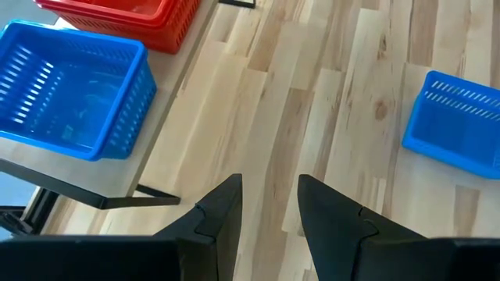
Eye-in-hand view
Input: Turning the photo upside down by spinning it 180 degrees, on which side would the red basket near (153,22) appear, right or left?
Output: Right
Input: To grab the blue basket near (79,86), should the gripper move toward the left or right side of the image?
Output: Left
